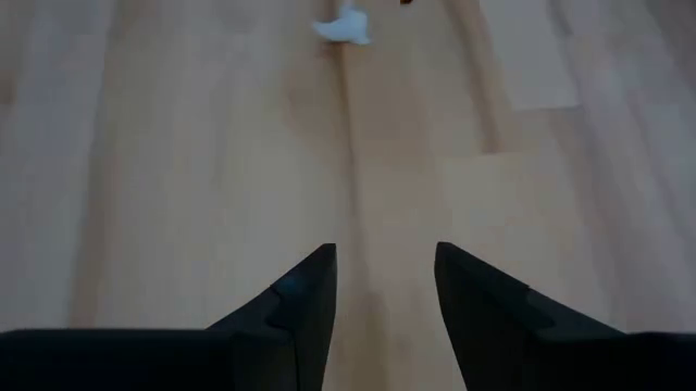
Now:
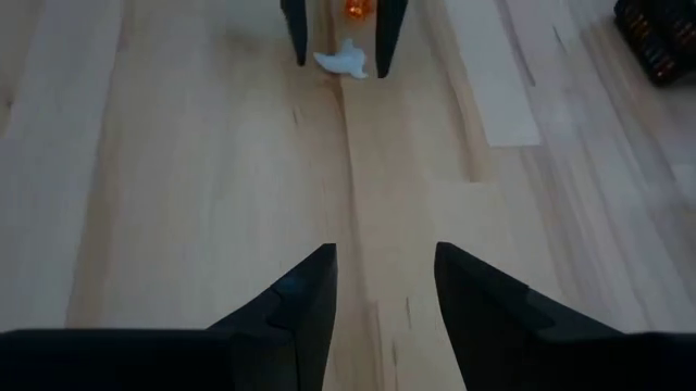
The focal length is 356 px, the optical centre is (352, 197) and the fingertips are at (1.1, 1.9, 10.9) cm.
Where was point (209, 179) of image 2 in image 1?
[204, 171]
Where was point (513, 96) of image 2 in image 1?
[544, 49]
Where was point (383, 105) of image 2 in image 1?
[390, 71]
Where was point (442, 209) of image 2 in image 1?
[456, 188]
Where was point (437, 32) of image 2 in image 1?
out of view
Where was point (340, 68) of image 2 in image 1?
[341, 35]
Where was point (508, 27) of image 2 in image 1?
out of view
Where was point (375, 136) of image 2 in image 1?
[381, 108]
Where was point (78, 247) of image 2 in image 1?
[75, 245]
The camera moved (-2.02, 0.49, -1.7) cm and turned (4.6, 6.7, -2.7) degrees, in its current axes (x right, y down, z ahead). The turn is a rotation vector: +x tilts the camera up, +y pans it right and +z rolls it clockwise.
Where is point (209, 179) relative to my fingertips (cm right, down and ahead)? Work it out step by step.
Same point in image 1: (204, 171)
Lens distortion: small
Corrected for the turn = (204, 171) rotated by (-4.6, -6.7, 2.7) degrees = (154, 191)
Disparity in x = 154 − 209 = -55 px
Pixels from centre = 154 − 352 = -198 px
Depth = (focal length × move right − pixels from centre × move ahead) / disparity = (356 × (-2.02) − (-198) × (-1.7)) / (-55) = (-719.12 − 336.6) / (-55) = -1055.72 / (-55) = 19.2 cm
Right of the camera = (x − centre x) × depth / focal length = (209 − 352) × 19.2 / 356 = -7.7 cm
Down from the camera = (y − centre y) × depth / focal length = (179 − 197) × 19.2 / 356 = -1.0 cm
From the fingertips = (right, down, depth) − fingertips = (-7.7, -1.0, 19.2) − (1.1, 1.9, 10.9) = (-8.8, -2.9, 8.3) cm
Between the fingers? no
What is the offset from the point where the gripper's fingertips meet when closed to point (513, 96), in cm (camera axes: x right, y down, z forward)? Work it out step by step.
Same point in image 1: (544, 49)
Lens distortion: small
Corrected for the turn = (544, 49) rotated by (-4.6, -6.7, 2.7) degrees = (494, 96)
Disparity in x = 494 − 513 = -19 px
Pixels from centre = 494 − 352 = 142 px
Depth = (focal length × move right − pixels from centre × move ahead) / disparity = (356 × (-2.02) − 142 × (-1.7)) / (-19) = (-719.12 − (-241.4)) / (-19) = -477.72 / (-19) = 25.1 cm
Right of the camera ≈ 11.5 cm
Down from the camera ≈ -7.3 cm
From the fingertips = (right, down, depth) − fingertips = (11.5, -7.3, 25.1) − (1.1, 1.9, 10.9) = (10.4, -9.2, 14.2) cm
Between the fingers? no
